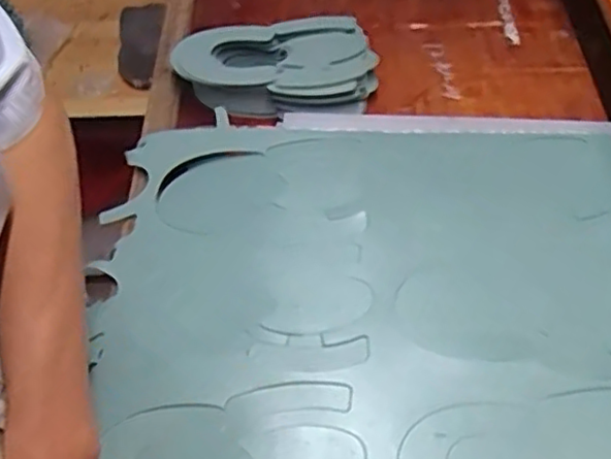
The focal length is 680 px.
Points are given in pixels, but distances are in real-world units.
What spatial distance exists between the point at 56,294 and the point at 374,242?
0.277m

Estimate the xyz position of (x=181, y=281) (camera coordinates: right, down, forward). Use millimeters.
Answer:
(-108, 45, 586)

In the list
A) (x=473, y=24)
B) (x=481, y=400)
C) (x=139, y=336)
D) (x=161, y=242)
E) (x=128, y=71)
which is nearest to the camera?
(x=481, y=400)

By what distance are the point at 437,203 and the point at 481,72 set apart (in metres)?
0.256

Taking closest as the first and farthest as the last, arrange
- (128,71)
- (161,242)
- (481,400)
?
(481,400) → (161,242) → (128,71)

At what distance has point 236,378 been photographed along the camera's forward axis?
521 mm

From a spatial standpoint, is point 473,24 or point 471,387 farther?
point 473,24

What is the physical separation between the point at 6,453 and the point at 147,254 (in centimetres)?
23.3

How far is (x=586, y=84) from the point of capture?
79.2 centimetres

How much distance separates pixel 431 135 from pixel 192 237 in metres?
0.257

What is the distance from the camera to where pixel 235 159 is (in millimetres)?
665

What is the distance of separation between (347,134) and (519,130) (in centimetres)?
17.4

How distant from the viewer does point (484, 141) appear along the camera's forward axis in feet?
2.203

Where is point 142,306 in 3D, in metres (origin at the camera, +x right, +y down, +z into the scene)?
(-0.137, 0.065, 0.573)

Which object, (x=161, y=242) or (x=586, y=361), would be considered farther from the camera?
(x=161, y=242)

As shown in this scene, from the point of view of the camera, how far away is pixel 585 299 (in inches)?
21.74

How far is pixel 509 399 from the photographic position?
50.1 centimetres

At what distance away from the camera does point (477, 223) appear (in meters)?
0.605

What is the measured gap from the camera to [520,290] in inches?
22.09

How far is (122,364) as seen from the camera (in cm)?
53.4

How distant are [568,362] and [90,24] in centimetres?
100.9

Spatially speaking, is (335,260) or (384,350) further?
(335,260)

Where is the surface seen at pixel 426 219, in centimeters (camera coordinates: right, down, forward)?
(11.0, -0.9, 61.1)
